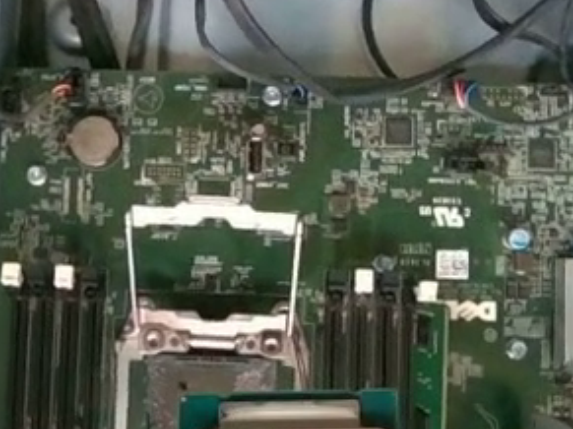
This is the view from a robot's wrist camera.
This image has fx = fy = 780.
The range from the camera to pixel (x=302, y=180) is 12.4in.
Measured point to point, pixel (x=475, y=60) and the cpu cover at (x=215, y=276) are 5.2in apart.
Pixel (x=225, y=209) sits 12.4in from the camera.
The distance from pixel (x=16, y=63) to pixel (x=32, y=357) is 4.9in.
Between pixel (x=225, y=209) and pixel (x=138, y=205), the distance is 1.4in.
A string stretched from pixel (x=534, y=99) to pixel (x=302, y=180) would measure 3.9in.
The range from the camera to pixel (x=475, y=60) is 12.1in.
